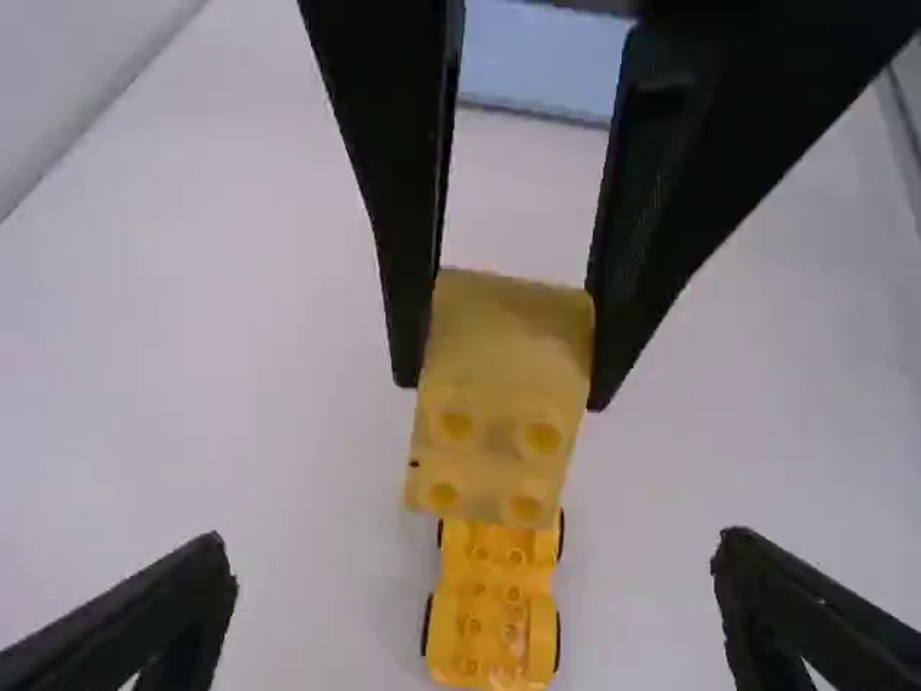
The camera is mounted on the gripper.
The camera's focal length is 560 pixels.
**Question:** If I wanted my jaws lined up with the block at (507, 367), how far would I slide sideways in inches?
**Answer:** 0.2 in to the right.

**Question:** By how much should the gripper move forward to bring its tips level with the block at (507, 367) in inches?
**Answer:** 0.7 in.

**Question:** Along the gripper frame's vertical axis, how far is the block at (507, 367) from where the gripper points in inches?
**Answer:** 1.0 in up.

